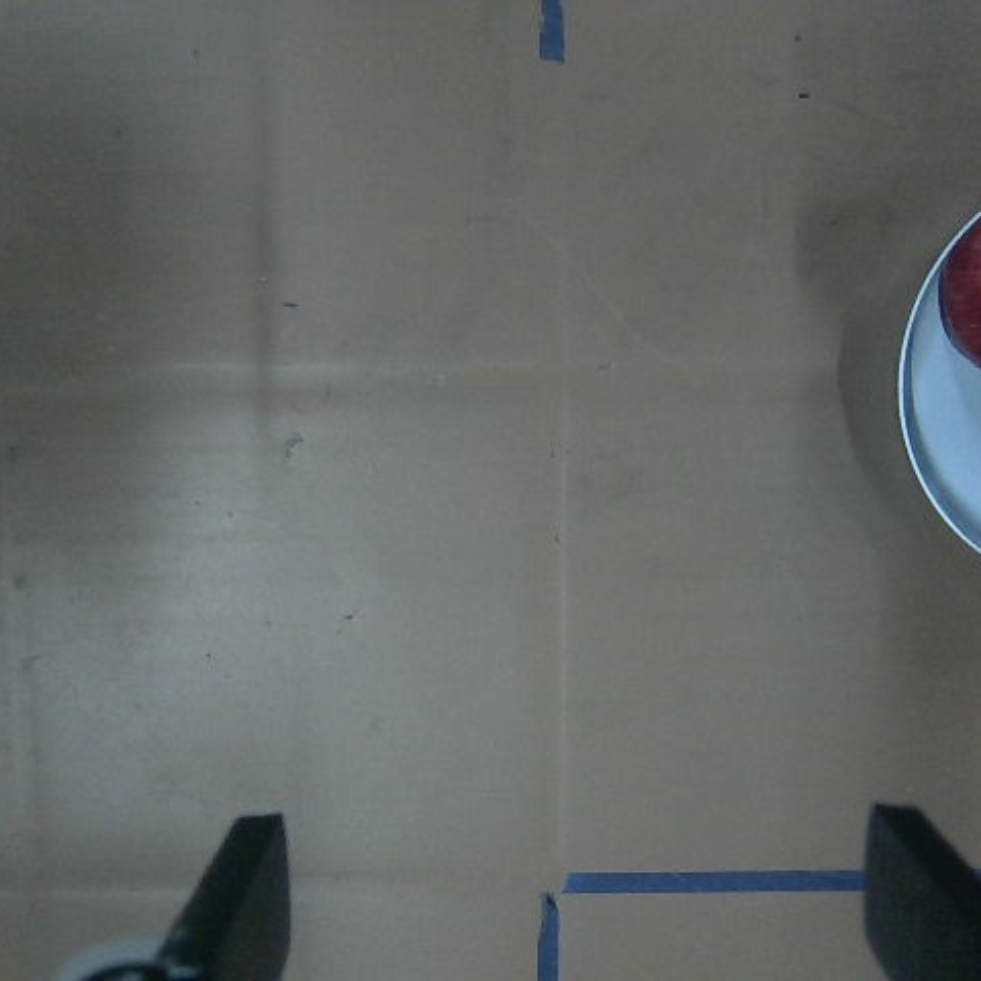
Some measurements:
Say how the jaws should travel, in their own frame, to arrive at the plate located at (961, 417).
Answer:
18.7cm to the right, 6.4cm up, 26.4cm forward.
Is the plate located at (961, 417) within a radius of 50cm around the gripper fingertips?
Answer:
Yes.
